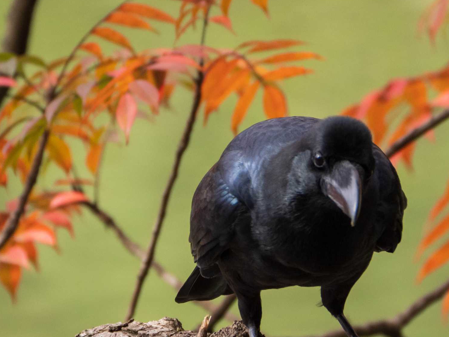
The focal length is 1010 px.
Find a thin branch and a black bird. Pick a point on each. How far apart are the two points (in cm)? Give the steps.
Thin branch: at (171, 180), depth ≈ 101.9 cm
Black bird: at (296, 225), depth ≈ 77.4 cm
Offset in the image plane ≈ 13.5 cm
Depth offset = 101.9 − 77.4 = 24.5 cm
Distance = √(offset in the image plane² + depth offset²) = √(13.5² + 24.5²) = 28.0 cm
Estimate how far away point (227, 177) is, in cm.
83.4
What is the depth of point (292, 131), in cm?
82.9
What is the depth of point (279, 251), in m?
0.79
